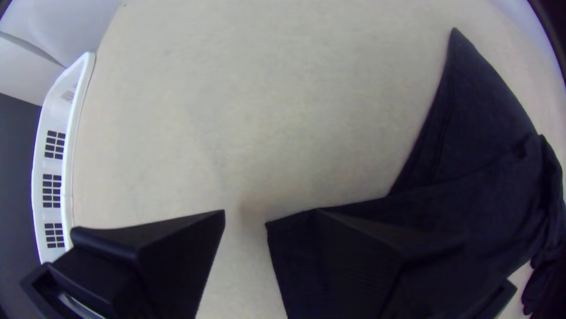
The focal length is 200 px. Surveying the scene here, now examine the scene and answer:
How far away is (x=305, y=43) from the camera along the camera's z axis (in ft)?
0.424

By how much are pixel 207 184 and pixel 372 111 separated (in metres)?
0.120

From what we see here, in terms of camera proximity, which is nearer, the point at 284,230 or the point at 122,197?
the point at 284,230

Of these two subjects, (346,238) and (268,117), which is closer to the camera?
(346,238)

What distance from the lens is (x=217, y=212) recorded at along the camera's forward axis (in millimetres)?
97

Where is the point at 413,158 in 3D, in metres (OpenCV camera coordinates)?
(0.093, -0.003, 0.107)

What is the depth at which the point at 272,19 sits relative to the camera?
0.450 ft

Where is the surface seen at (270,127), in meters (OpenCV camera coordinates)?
(0.001, -0.023, 0.129)

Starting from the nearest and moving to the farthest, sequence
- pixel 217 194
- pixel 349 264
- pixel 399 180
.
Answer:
pixel 349 264 < pixel 399 180 < pixel 217 194

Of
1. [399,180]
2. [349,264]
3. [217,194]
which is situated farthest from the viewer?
[217,194]

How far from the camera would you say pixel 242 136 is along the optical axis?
5.21 inches

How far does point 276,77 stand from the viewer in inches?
5.17

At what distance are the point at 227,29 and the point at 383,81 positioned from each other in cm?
13.2

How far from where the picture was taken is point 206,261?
0.083 meters

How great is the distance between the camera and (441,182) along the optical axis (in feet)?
0.323

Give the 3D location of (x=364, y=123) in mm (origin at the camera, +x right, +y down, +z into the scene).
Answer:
(60, -25, 117)

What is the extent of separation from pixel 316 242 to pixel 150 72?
200mm

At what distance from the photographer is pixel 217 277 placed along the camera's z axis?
0.127 meters

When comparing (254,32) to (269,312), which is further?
(254,32)

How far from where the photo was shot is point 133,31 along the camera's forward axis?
0.585 feet

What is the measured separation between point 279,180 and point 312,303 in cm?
8.4

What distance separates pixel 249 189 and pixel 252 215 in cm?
1.6

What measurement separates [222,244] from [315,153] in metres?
0.086
